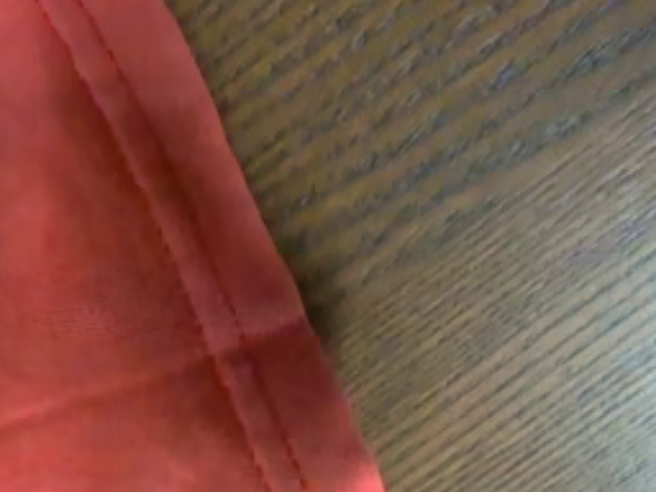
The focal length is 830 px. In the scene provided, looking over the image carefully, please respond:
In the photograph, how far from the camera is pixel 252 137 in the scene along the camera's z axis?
0.460ft

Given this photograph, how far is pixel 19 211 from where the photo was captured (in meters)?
0.142

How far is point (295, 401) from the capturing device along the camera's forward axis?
148mm

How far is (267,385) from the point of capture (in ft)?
0.483

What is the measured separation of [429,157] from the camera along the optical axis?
0.141 meters

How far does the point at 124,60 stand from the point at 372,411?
2.92 inches

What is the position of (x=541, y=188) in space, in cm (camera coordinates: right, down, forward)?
(3.5, -0.9, 14.2)

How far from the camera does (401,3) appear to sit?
0.137m

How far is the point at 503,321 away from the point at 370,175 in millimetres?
34

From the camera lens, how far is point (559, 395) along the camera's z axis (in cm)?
14.8

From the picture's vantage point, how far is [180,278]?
5.67 inches

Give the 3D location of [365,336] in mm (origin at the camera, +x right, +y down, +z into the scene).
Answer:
(6, 16, 146)

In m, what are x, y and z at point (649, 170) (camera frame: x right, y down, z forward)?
(0.053, -0.012, 0.142)

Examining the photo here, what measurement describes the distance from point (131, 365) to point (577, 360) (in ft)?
0.258

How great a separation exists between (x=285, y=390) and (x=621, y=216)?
0.211 ft

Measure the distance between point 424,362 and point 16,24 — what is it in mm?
90

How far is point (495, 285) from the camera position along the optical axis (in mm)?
145

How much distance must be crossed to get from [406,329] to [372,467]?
0.027 meters
